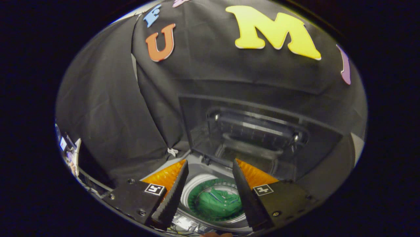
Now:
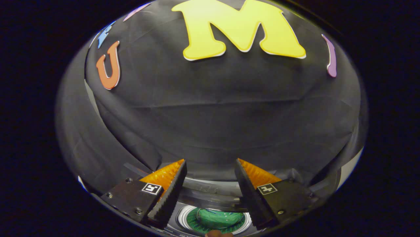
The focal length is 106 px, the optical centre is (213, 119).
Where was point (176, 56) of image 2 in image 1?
[228, 43]
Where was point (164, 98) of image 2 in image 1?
[210, 73]
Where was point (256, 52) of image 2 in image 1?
[285, 51]
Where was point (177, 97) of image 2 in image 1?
[222, 74]
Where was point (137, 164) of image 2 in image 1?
[156, 136]
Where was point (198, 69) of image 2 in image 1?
[243, 55]
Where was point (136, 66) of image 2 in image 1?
[190, 45]
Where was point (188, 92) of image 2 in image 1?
[232, 70]
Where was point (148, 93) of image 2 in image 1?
[196, 68]
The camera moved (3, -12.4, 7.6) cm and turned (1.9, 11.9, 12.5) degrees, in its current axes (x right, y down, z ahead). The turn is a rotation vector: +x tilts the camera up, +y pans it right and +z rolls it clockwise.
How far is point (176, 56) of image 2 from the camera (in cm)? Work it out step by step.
Match in image 1: (228, 43)
Lens distortion: too large to triangulate
Estimated depth ≈ 26.4 cm
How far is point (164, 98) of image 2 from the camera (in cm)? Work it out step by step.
Match in image 1: (210, 73)
Lens distortion: too large to triangulate
Estimated depth ≈ 37.5 cm
